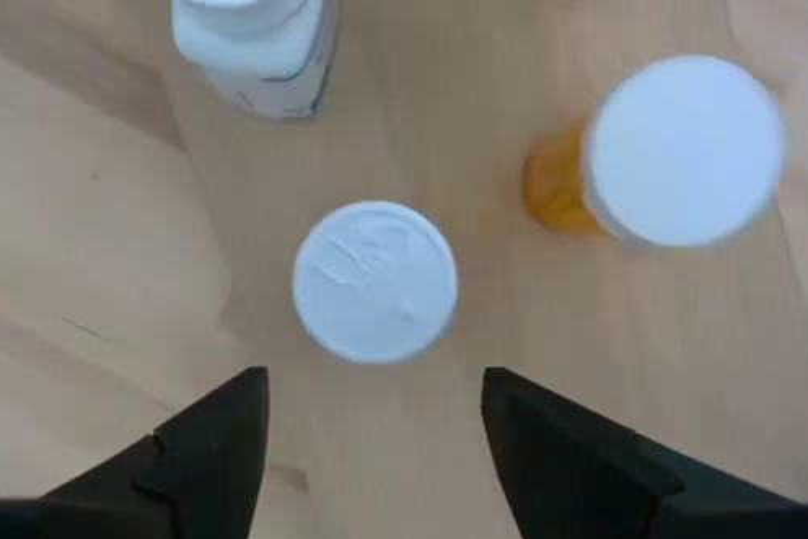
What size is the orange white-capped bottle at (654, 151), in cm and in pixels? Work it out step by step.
Real size ≈ 7.1 cm
Edge pixels: (531, 151), (784, 151)
Size in pixels = 784 − 531 = 253 px
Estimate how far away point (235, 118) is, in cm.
19.6
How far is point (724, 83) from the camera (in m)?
0.123
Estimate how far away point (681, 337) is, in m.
0.194
